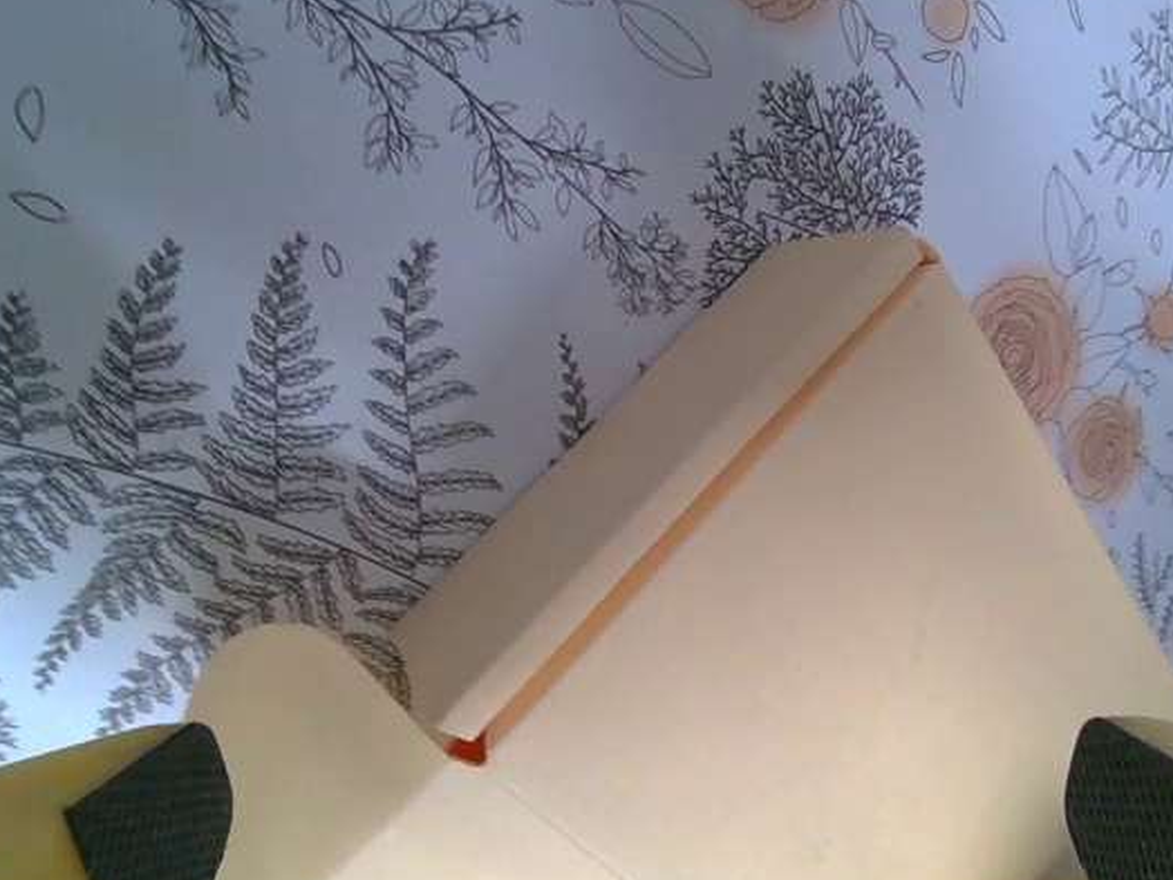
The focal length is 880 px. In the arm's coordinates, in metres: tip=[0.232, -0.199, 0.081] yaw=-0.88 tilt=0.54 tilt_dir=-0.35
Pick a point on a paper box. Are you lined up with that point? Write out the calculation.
Paper box: pixel (789, 641)
Where the gripper would land: (542, 653)
Error right in the picture ≈ 0.040 m
Error up in the picture ≈ -0.005 m
Picture right, in the arm's axes = (cos(yaw), sin(yaw)) = (cos(-0.88), sin(-0.88)) = (0.637, -0.771)
Picture up, in the arm's axes = (-sin(yaw), cos(yaw)) = (0.771, 0.637)
Move = error right · picture right + error up · picture up = 0.040 · (0.637, -0.771) + (-0.005) · (0.771, 0.637) = (0.022, -0.034) m
New position = tip + move = (0.232, -0.199) + (0.022, -0.034) = (0.254, -0.233) m
Distance to move = √(0.022² + (-0.034)²) = 0.040 m
Lined up (within 0.02 m)? 0.040 ≥ 0.02, so no
